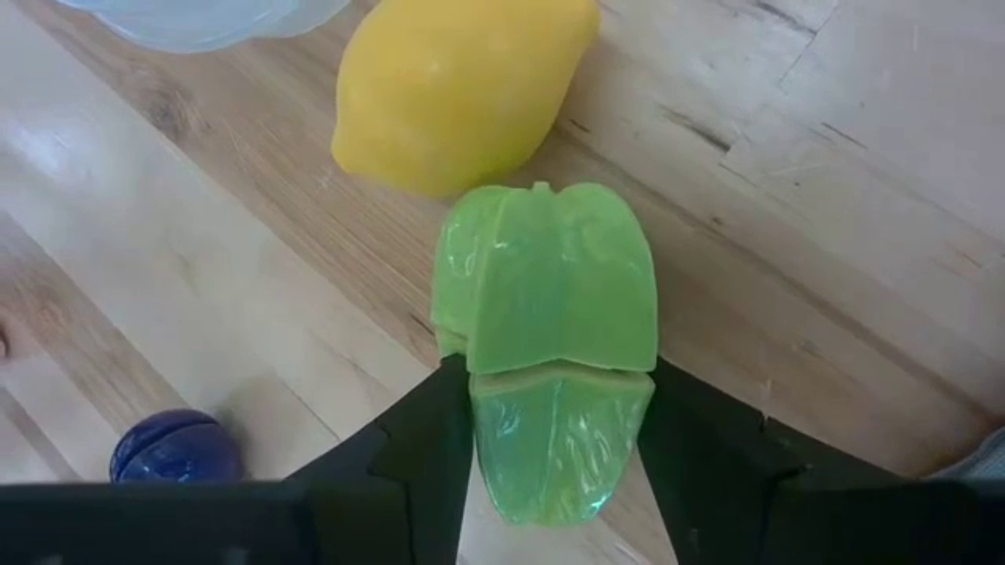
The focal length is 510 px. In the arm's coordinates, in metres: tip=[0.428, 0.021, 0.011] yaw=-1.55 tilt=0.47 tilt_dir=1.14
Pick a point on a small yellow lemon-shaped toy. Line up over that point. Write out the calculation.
Small yellow lemon-shaped toy: pixel (459, 65)
Where the gripper would land: (554, 371)
Gap right in the picture: about -0.017 m
Gap up in the picture: about 0.061 m
Picture right, in the arm's axes = (cos(yaw), sin(yaw)) = (cos(-1.55), sin(-1.55)) = (0.021, -1.000)
Picture up, in the arm's axes = (-sin(yaw), cos(yaw)) = (1.000, 0.021)
Move = gap right * picture right + gap up * picture up = -0.017 * (0.021, -1.000) + 0.061 * (1.000, 0.021) = (0.061, 0.018) m
New position = tip + move = (0.428, 0.021) + (0.061, 0.018) = (0.489, 0.039) m
Distance to move = sqrt(0.061^2 + 0.018^2) = 0.064 m
Already lined up (within 0.02 m)? 0.064 >= 0.02, so no
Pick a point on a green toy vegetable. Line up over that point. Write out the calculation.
Green toy vegetable: pixel (542, 280)
Where the gripper would land: (554, 371)
Gap right in the picture: about 0.003 m
Gap up in the picture: about 0.022 m
Picture right, in the arm's axes = (cos(yaw), sin(yaw)) = (cos(-1.55), sin(-1.55)) = (0.021, -1.000)
Picture up, in the arm's axes = (-sin(yaw), cos(yaw)) = (1.000, 0.021)
Move = gap right * picture right + gap up * picture up = 0.003 * (0.021, -1.000) + 0.022 * (1.000, 0.021) = (0.022, -0.003) m
New position = tip + move = (0.428, 0.021) + (0.022, -0.003) = (0.450, 0.018) m
Distance to move = sqrt(0.022^2 + (-0.003)^2) = 0.022 m
Already lined up (within 0.02 m)? 0.022 >= 0.02, so no
